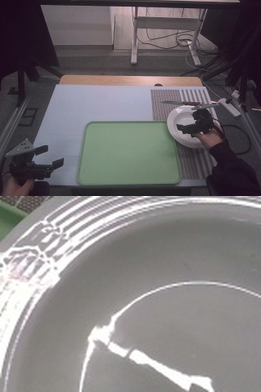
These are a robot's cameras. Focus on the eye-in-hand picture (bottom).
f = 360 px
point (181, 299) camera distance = 6.7 in
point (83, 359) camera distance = 6.1 in
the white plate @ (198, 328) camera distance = 6.5 in
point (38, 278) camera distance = 5.7 in
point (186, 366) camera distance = 6.2 in
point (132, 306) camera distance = 6.5 in
